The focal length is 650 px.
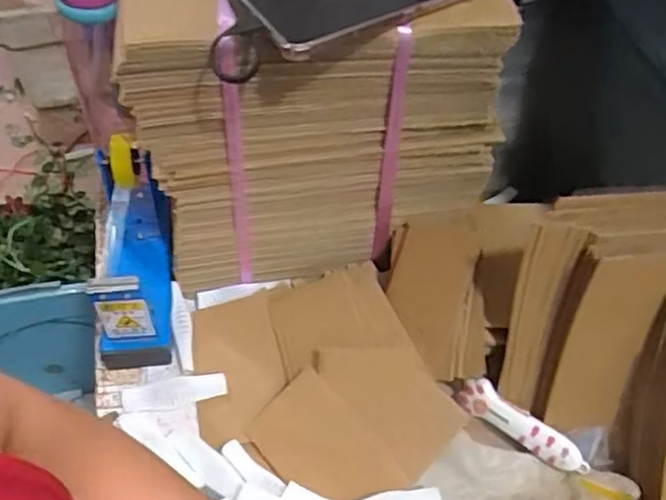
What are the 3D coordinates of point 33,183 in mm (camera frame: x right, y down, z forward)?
(-1038, -231, 2246)

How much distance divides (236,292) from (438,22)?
0.339m

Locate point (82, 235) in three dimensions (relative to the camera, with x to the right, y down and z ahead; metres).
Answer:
(-0.710, -0.041, 1.837)

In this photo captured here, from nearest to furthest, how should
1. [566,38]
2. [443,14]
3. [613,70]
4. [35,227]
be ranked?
[443,14] < [613,70] < [566,38] < [35,227]

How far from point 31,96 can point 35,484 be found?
270.5 cm

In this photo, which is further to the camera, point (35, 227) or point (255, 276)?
point (35, 227)

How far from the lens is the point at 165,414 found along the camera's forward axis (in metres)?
0.588

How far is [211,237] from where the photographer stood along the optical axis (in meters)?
0.609

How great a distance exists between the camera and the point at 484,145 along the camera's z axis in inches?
22.63

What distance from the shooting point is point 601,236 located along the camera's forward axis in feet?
1.492

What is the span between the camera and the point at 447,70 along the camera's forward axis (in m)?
0.498

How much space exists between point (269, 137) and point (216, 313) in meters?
0.207

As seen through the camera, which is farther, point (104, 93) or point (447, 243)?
point (104, 93)

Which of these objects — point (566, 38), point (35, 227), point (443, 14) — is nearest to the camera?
point (443, 14)

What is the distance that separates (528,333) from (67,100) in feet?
7.930

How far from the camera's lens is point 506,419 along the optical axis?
553 mm

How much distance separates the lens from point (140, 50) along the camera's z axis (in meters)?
0.452

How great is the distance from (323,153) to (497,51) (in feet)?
0.526

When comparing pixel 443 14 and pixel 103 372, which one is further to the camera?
pixel 103 372

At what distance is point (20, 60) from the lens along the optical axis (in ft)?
8.164

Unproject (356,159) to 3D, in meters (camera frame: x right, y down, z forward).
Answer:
(0.021, -0.079, 0.560)

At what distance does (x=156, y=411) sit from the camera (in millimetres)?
589

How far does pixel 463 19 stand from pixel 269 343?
332mm
